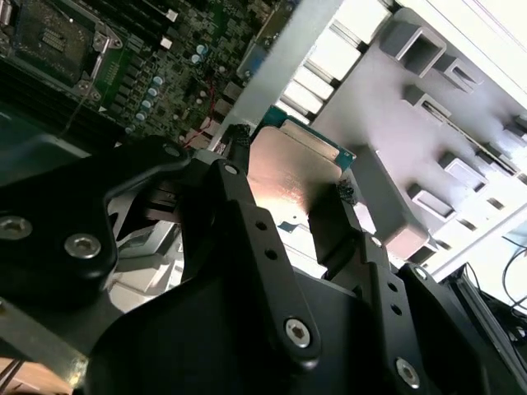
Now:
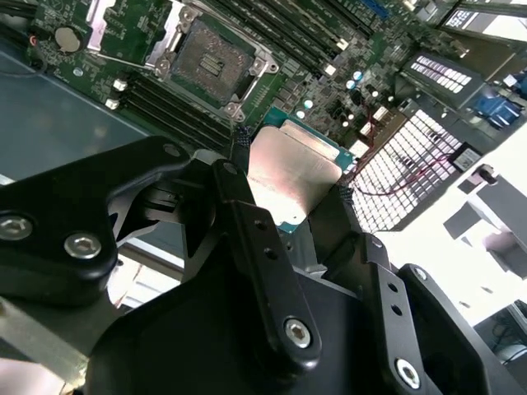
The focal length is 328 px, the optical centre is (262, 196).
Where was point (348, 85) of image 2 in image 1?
[194, 60]
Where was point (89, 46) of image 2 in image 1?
out of view
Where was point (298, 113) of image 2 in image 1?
[150, 91]
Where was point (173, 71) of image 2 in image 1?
[14, 46]
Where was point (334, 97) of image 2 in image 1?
[187, 74]
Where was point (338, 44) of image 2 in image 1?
[167, 14]
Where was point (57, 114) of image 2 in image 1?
out of view
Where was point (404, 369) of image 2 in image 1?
on the gripper
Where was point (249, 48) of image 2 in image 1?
[87, 22]
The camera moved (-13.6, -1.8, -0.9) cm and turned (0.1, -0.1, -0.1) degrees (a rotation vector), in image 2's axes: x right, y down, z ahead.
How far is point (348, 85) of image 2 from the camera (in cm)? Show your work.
Match in image 1: (194, 60)
Lens distortion: small
With the camera's turn undone = (194, 60) rotated by (-0.1, 0.1, 0.1) degrees = (195, 61)
Parallax in x = 195 − 348 = -153 px
Pixels from centre = 195 − 262 = -67 px
Depth = (focal length × move right − pixels from centre × move ahead) / parallax = (328 × (-13.6) − (-67) × (-0.9)) / (-153) = (-4460.8 − 60.3) / (-153) = -4521.1 / (-153) = 29.5 cm
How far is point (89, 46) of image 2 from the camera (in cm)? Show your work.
Match in image 1: out of view, so can't triangulate
Depth ≈ 23.5 cm
